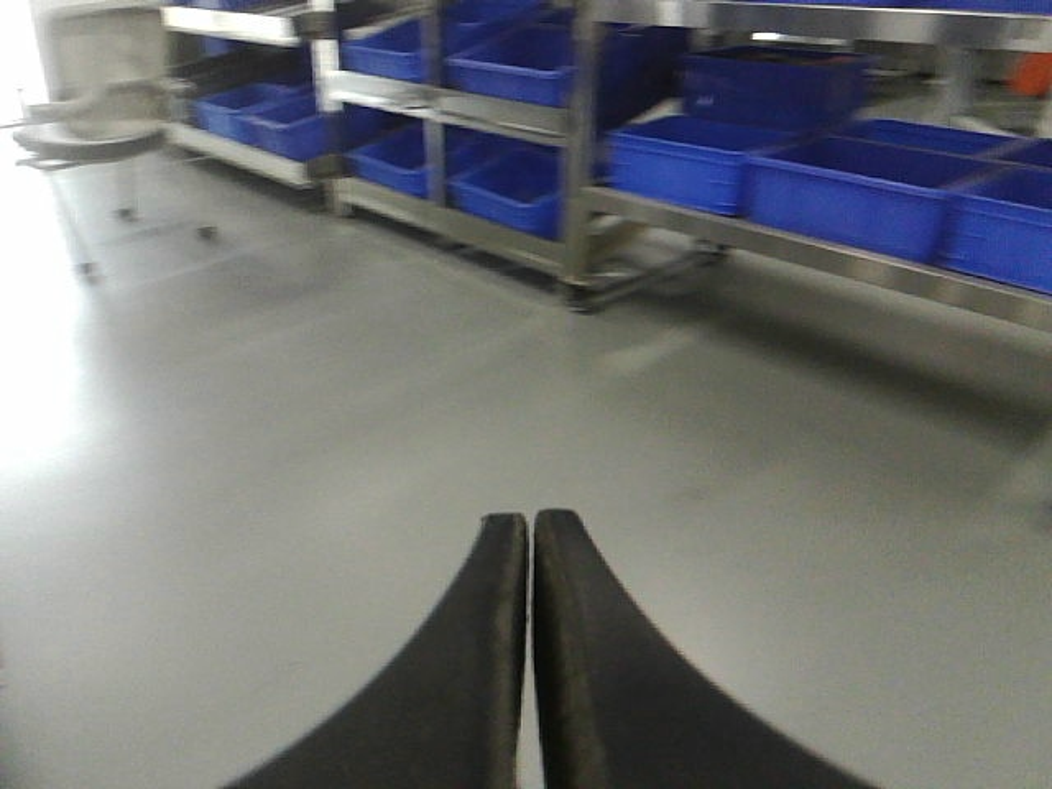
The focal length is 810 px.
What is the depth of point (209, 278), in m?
2.785
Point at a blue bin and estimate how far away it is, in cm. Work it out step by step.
Position in the image: (857, 193)
Edge pixels: (746, 177), (948, 210)
Size in pixels = √((948 - 746)² + (210 - 177)²) = 205 px
Actual size ≈ 47.9 cm
Depth = focal length · actual size / size in pixels = 810 · 47.9 / 205 = 189.3 cm
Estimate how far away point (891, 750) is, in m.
1.160
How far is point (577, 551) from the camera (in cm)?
10.3
